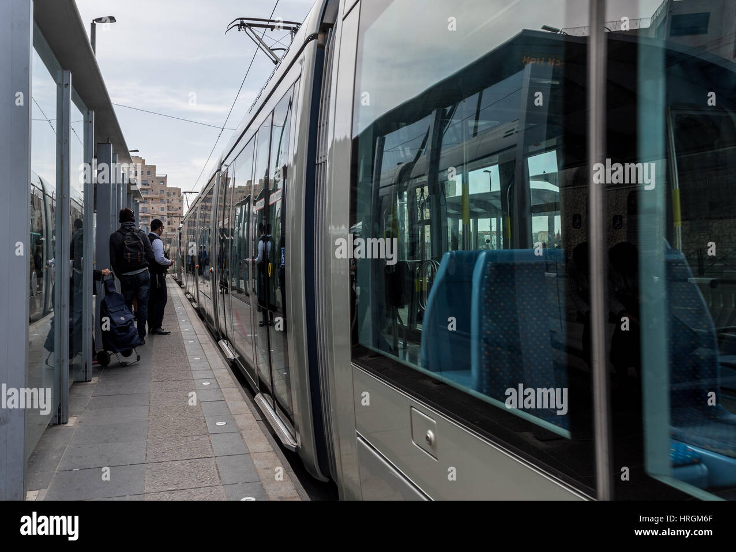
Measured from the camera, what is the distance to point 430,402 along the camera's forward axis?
2292mm

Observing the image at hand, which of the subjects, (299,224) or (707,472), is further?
(299,224)

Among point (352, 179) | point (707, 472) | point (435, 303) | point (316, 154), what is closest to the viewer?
point (707, 472)

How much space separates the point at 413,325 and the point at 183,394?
16.2ft

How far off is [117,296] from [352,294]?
580 cm

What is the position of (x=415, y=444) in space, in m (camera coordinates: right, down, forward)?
(0.19, 0.66, 2.37)

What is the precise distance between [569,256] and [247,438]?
4245mm

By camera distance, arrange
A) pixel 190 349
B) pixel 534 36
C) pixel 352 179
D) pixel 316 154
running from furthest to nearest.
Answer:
pixel 190 349 > pixel 316 154 > pixel 352 179 > pixel 534 36

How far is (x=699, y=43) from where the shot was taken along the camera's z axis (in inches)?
54.8

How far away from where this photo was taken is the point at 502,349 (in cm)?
191

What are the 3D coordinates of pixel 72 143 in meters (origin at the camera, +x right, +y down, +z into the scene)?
(-2.93, -1.31, 6.02)

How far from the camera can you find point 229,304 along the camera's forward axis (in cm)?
875

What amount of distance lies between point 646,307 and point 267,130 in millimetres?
4558

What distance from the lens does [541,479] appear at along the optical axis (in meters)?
1.64

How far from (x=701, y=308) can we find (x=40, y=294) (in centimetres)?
474

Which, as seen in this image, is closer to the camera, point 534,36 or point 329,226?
point 534,36

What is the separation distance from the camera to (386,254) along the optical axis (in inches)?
105

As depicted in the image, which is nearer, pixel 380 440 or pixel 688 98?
pixel 688 98

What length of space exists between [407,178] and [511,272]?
84 centimetres

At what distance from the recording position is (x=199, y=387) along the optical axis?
7166 millimetres

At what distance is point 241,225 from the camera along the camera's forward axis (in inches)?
280

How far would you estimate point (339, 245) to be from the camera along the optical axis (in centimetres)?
315

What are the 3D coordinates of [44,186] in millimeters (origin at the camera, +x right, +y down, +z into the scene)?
(-2565, -708, 4794)
